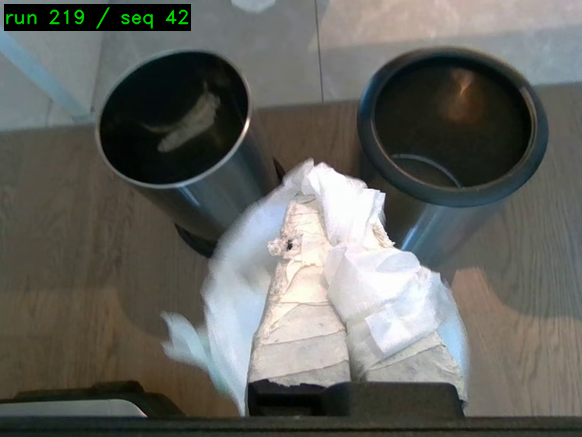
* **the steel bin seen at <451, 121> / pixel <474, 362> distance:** 384 millimetres
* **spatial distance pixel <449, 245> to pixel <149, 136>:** 466 millimetres
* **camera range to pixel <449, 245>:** 567 millimetres
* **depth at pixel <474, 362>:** 619 millimetres
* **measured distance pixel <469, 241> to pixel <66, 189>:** 789 millimetres
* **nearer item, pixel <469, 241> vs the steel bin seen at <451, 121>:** The steel bin seen at <451, 121>
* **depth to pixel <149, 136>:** 575 millimetres
